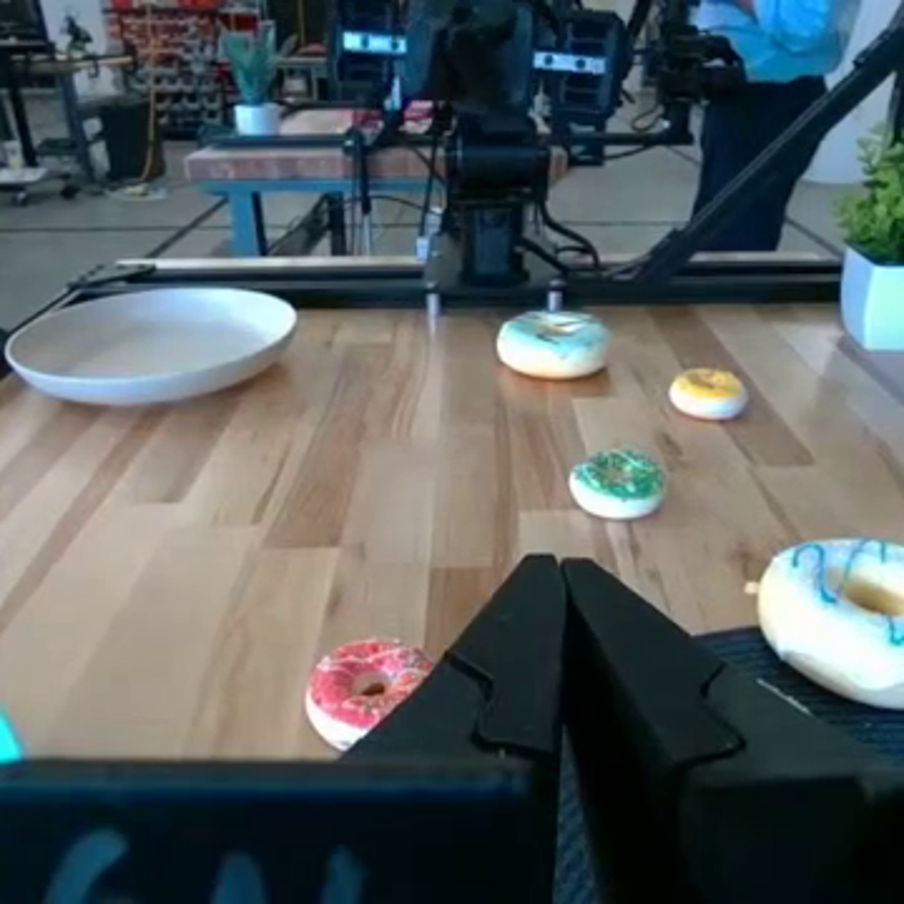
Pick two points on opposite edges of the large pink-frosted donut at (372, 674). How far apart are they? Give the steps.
True span ≈ 4.4 cm
Edge pixels: (315, 726), (399, 642)
Apparent span = √((399 − 315)² + (726 − 642)²) = 119 px
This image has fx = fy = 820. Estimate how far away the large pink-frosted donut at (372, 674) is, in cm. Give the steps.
Depth = focal length × true span / apparent span = 820 × 4.4 / 119 = 30.3 cm
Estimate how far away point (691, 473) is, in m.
0.458
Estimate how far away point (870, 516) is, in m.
0.416
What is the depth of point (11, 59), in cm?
438.1
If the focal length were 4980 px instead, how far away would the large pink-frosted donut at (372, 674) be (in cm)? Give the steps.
Depth = focal length × true span / apparent span = 4980 × 4.4 / 119 = 184.1 cm
